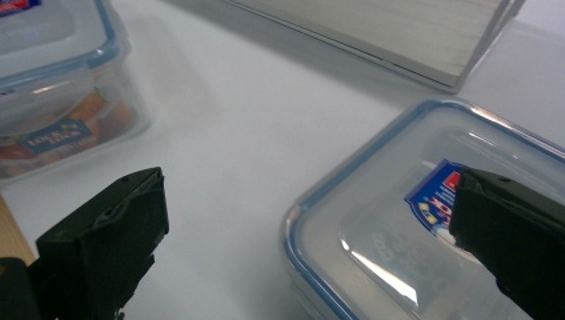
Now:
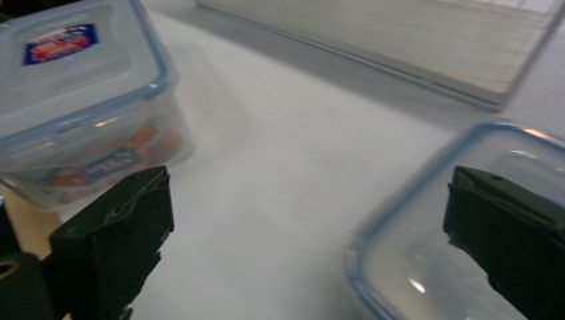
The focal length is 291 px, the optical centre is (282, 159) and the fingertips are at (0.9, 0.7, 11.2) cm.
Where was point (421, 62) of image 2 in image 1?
[382, 42]
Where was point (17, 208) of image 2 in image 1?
out of view
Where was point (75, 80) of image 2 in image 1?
[10, 43]
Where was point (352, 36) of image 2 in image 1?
[319, 15]
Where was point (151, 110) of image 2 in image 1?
[98, 78]
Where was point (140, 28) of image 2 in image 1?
out of view
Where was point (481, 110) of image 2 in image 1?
[436, 91]
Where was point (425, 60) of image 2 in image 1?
[386, 41]
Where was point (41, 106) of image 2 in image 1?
out of view
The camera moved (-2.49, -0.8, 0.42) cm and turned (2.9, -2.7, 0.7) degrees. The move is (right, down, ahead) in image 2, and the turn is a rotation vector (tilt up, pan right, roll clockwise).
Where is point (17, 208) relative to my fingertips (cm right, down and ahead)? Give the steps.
Match in image 1: out of view, so can't triangulate
Depth by eye ≈ 23.1 cm
Right of the camera ≈ -21.2 cm
Down from the camera ≈ 3.9 cm
From the fingertips = (right, down, depth) - fingertips = (-21.2, 3.9, 23.1) - (0.9, 0.7, 11.2) = (-22.1, 3.2, 11.9) cm
Between the fingers? no
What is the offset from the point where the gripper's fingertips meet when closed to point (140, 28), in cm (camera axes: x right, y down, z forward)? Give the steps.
Match in image 1: out of view, so can't triangulate
Depth by eye ≈ 21.7 cm
Right of the camera ≈ -10.7 cm
Down from the camera ≈ -9.9 cm
From the fingertips = (right, down, depth) - fingertips = (-10.7, -9.9, 21.7) - (0.9, 0.7, 11.2) = (-11.6, -10.6, 10.5) cm
Between the fingers? no
